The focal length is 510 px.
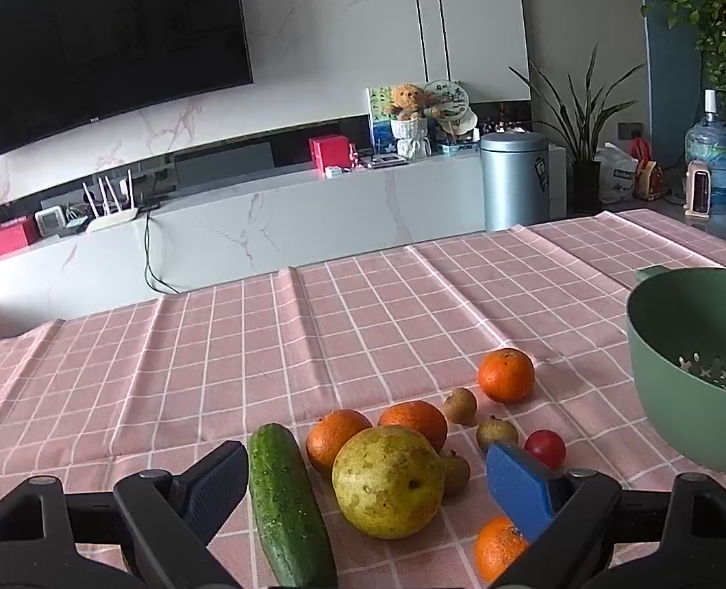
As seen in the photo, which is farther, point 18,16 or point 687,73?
point 687,73

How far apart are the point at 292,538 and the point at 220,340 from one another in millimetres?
321

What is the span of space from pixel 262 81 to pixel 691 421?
1.904m

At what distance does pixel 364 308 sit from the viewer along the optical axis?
0.551 meters

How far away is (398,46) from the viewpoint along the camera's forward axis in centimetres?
188.9

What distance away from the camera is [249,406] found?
0.409 metres

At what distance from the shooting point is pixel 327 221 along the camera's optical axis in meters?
1.834

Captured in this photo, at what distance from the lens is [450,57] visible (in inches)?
76.79

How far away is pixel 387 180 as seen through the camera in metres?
1.833

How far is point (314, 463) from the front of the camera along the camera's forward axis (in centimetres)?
31.2

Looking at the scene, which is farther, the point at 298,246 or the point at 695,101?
the point at 695,101

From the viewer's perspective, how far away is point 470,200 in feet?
6.296

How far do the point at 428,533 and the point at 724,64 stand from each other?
2949 mm

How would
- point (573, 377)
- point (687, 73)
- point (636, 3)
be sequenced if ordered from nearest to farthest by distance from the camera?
point (573, 377)
point (636, 3)
point (687, 73)

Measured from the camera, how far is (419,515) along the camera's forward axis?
0.798 feet

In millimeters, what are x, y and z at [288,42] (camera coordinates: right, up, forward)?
(-287, 977, 1787)

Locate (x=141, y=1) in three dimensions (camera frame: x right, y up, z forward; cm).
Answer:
(-79.3, 107.0, 149.9)

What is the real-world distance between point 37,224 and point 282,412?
6.248 feet

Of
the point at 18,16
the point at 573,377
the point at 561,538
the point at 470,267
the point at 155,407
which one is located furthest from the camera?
the point at 18,16

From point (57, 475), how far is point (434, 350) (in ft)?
1.130

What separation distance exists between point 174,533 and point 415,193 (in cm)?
185.7

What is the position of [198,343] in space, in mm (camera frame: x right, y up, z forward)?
(-176, -51, 528)

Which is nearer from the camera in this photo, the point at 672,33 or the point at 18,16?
the point at 18,16
